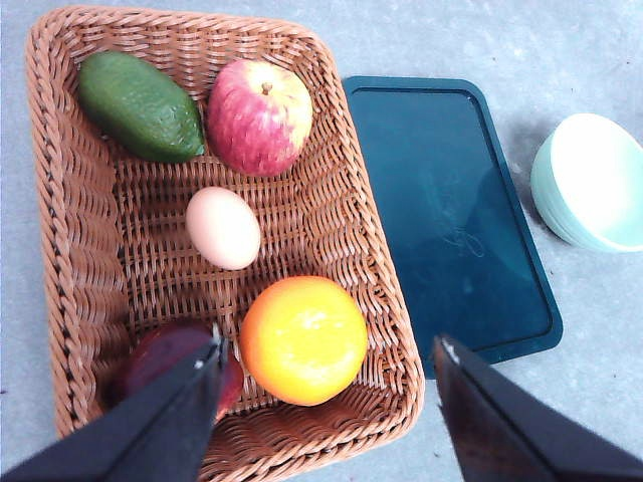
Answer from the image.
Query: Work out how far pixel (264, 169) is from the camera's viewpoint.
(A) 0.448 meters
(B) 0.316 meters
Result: B
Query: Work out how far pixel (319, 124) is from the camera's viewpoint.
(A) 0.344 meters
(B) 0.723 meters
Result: A
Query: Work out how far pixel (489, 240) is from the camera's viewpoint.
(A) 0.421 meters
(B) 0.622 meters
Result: A
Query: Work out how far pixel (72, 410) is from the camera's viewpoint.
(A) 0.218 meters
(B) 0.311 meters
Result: A
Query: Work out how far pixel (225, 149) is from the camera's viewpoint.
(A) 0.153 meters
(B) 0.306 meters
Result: B
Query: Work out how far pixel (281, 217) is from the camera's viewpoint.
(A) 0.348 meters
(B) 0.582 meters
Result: A
